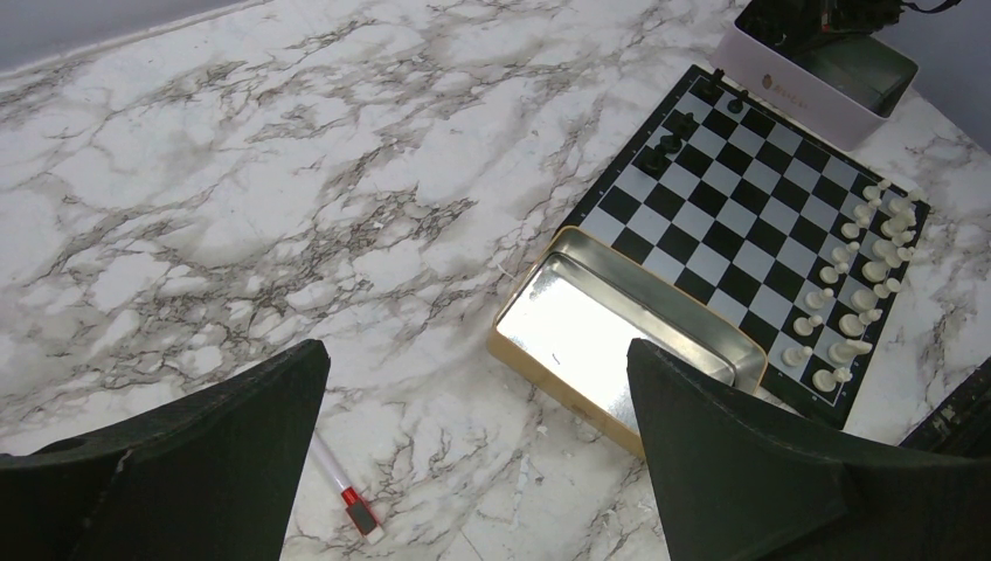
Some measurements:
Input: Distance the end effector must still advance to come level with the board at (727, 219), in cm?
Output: 27.0 cm
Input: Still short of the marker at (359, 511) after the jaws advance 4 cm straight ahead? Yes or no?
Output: No
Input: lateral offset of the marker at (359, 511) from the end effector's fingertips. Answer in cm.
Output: 8.9 cm left
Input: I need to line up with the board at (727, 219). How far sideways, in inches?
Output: 8.8 in right
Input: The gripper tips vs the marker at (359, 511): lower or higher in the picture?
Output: Higher
